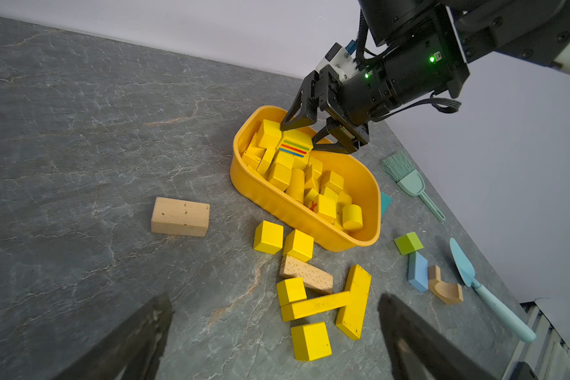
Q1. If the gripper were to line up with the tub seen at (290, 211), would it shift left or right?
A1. right

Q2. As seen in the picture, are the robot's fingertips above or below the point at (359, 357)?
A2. above

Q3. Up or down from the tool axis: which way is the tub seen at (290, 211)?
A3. down

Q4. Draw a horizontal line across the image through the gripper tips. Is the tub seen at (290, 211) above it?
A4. yes

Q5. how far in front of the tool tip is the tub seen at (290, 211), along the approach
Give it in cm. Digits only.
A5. 18.5

